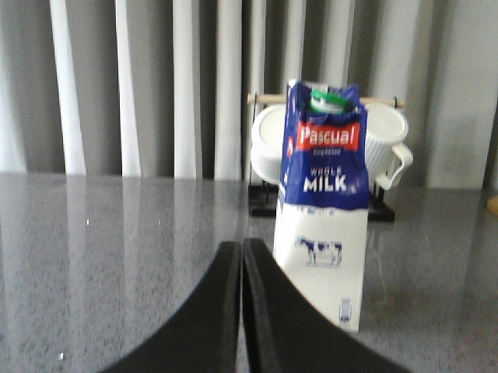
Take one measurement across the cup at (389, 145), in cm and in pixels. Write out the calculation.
Physical size ≈ 12.2 cm
Edge pixels: (389, 106), (389, 189)
Size in pixels = 189 - 106 = 83 px
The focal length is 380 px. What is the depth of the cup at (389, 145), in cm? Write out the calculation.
Distance = focal length × physical size / size in pixels = 380 × 12.2 / 83 = 55.9 cm
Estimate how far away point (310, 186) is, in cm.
30.6
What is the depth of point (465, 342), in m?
0.325
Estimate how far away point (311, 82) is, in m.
0.749
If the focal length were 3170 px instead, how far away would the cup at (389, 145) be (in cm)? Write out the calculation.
Distance = focal length × physical size / size in pixels = 3170 × 12.2 / 83 = 466.0 cm
